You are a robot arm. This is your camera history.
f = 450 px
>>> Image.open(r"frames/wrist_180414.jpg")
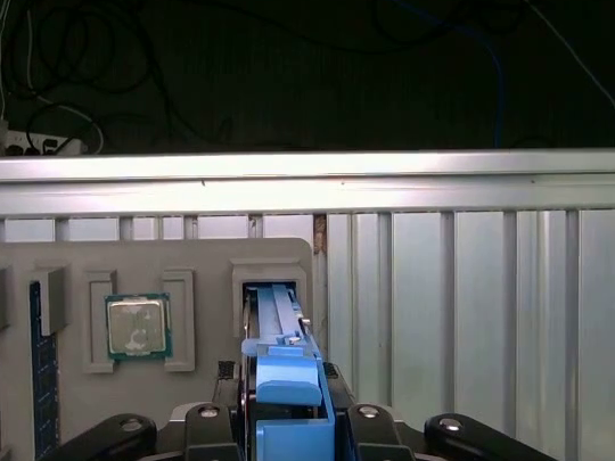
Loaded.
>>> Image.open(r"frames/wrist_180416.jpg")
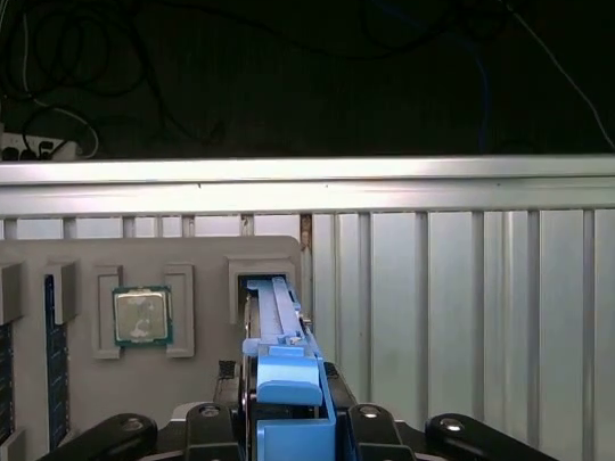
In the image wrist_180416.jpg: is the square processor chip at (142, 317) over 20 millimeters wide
yes

